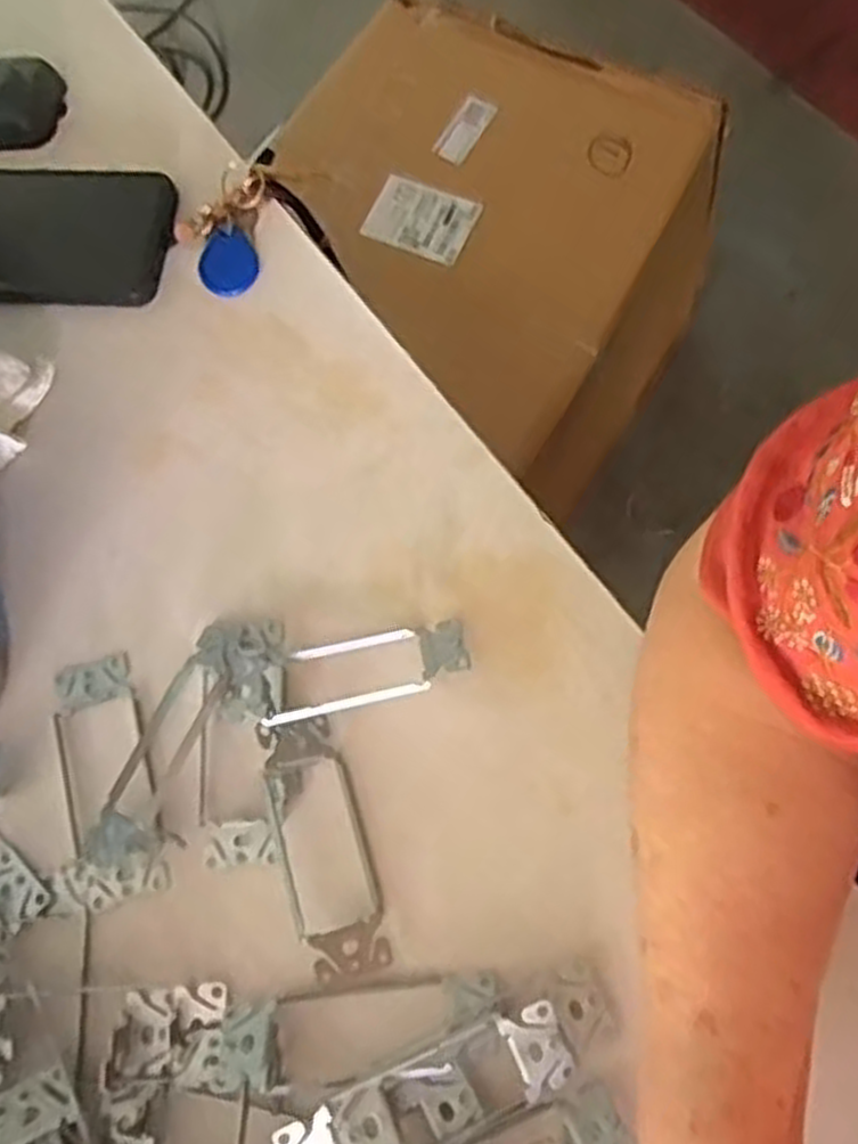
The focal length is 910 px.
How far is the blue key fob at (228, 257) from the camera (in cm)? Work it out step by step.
Opposite edges: (225, 225), (225, 298)
True size ≈ 3.8 cm
Size in the image = 298 - 225 = 73 px
Depth = focal length * true size / size in the image = 910 * 3.8 / 73 = 47.4 cm
